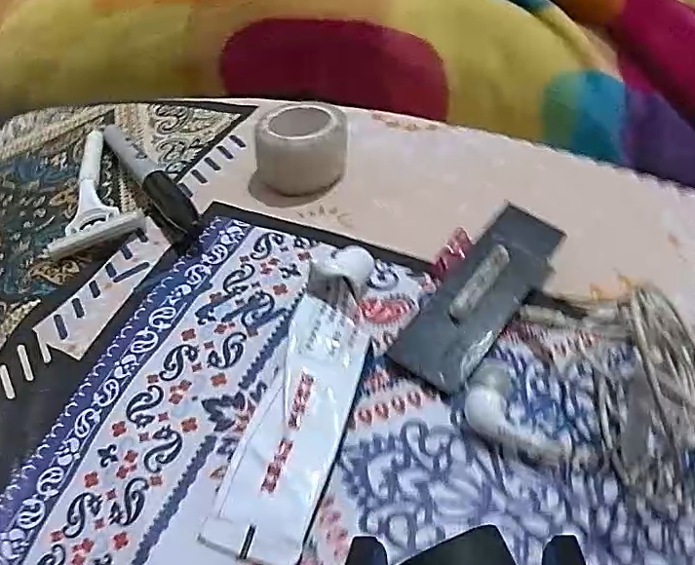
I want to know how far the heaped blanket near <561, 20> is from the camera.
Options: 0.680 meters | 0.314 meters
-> 0.314 meters
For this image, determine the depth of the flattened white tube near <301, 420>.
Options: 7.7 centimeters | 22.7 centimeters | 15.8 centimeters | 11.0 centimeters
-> 15.8 centimeters
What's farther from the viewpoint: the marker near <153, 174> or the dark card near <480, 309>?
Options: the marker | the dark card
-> the marker
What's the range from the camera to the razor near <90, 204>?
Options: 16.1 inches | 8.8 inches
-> 8.8 inches
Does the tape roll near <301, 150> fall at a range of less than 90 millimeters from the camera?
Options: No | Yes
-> No
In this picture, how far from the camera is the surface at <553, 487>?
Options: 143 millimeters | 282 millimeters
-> 143 millimeters
